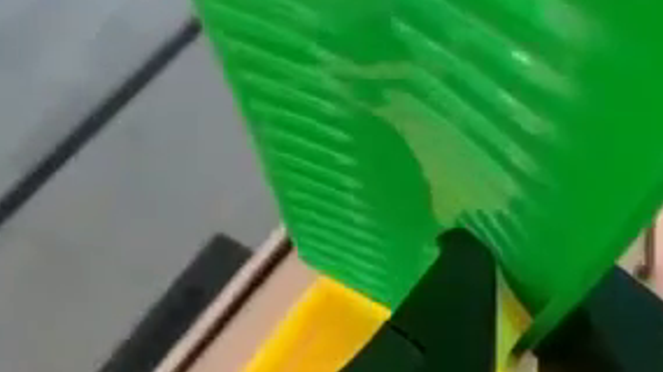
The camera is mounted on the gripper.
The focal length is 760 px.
1. Is the spot at (63, 12) further back in the scene than the spot at (152, 173)?
Yep
2. Tell me how far into the scene the spot at (608, 289) sits, measured from the camera. Measure in m.
0.08 m
3. What's the as-the-crow-flies distance from the spot at (152, 173) to the spot at (608, 289) in m?
1.80 m
4. What is the distance between the camera and the spot at (177, 235) in m?
1.70 m
5. Work out how far the spot at (61, 280) is from the spot at (529, 156). Measure in m.
1.75 m
6. how far the spot at (40, 282) from the spot at (177, 235)
Measure in m.
0.31 m
